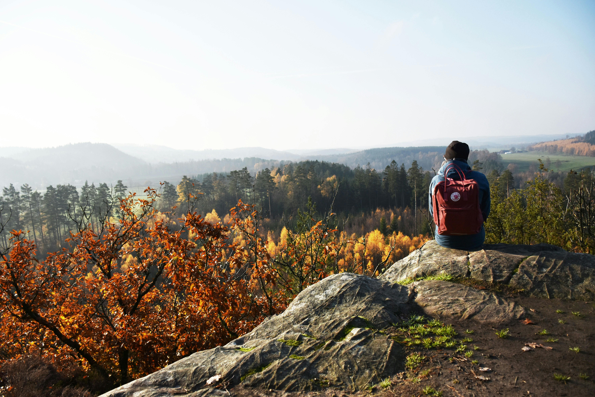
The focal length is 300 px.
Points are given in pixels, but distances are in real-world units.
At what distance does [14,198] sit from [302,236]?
84.6 metres

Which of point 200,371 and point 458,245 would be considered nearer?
point 200,371

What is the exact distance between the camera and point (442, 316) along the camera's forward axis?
4.70m

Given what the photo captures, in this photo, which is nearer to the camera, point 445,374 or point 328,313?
point 445,374

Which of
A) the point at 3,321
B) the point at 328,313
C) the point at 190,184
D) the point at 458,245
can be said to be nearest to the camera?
the point at 328,313

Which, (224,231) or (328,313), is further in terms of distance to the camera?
(224,231)

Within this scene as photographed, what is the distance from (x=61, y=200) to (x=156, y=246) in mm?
70552

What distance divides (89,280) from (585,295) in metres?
12.9

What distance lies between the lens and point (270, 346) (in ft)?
13.7

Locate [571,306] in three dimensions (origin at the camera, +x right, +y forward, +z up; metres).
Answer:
(4.15, 4.57, -1.64)

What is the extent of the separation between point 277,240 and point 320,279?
6108 centimetres

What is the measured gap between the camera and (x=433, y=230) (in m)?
8.19

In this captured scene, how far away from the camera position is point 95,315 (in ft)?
35.7

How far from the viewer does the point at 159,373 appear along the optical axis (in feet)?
13.0

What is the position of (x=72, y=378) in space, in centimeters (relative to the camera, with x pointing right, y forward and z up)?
(-503, 677, -403)

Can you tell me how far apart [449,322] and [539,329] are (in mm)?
1092

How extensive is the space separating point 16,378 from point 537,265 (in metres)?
10.1

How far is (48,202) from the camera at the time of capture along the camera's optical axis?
6800 centimetres

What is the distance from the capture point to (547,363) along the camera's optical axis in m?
3.39

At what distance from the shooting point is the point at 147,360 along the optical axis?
859cm

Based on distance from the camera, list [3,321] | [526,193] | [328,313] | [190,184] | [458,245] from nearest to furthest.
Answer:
1. [328,313]
2. [458,245]
3. [3,321]
4. [526,193]
5. [190,184]

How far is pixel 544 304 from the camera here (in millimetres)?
4723

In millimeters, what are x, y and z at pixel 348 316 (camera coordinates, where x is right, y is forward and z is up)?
(803, 4723, -1844)
